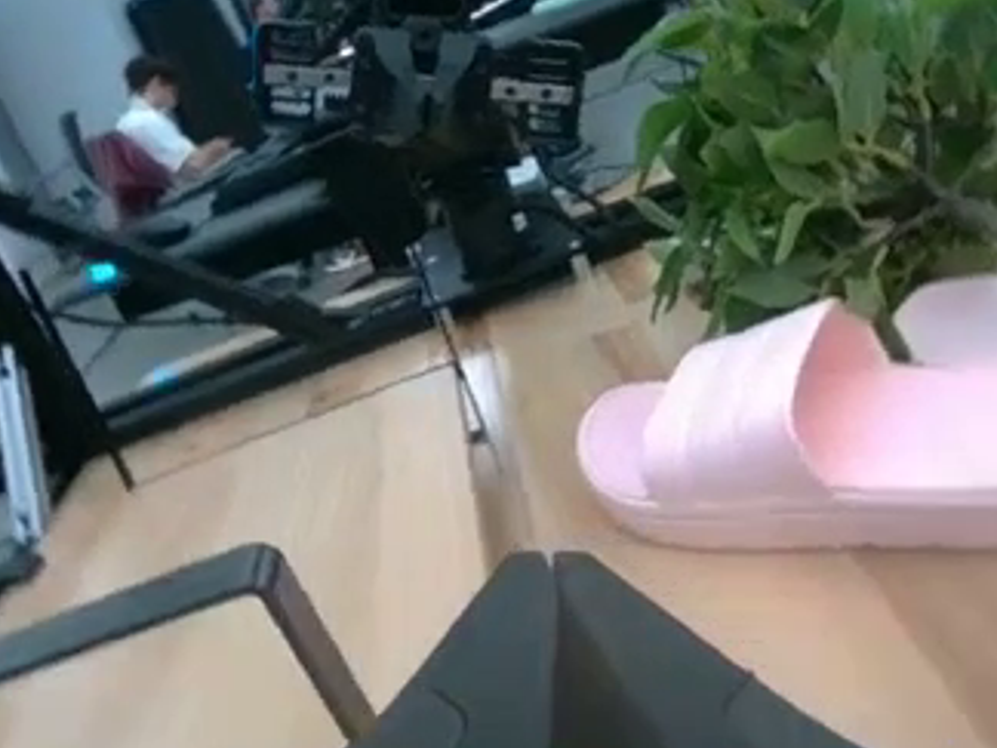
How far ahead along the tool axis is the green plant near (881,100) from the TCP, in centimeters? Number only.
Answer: 33.2
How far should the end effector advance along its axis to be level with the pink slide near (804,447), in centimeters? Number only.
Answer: 23.6
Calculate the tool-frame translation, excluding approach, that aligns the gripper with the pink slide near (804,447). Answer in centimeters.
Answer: right: 11.1 and down: 8.2
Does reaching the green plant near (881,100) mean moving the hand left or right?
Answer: right
